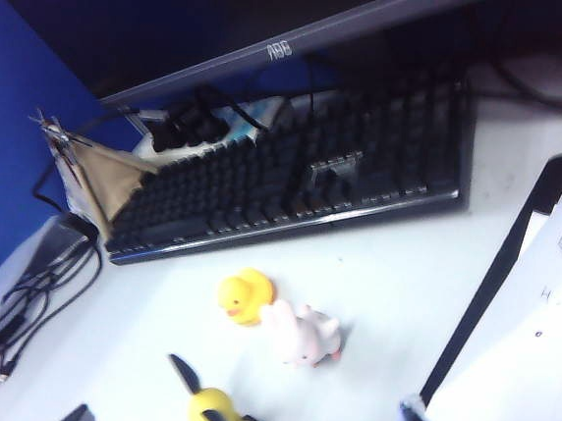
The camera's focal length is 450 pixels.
> Sweeping a sheet leftward across the whole view, which ends up covered last: the white doll at (x=301, y=335) or the yellow pointy-eared doll at (x=213, y=410)?
the yellow pointy-eared doll
> If objects in the photo were listed from top to bottom, which of the duck at (x=244, y=295) or the yellow pointy-eared doll at (x=213, y=410) would come earlier?
the duck
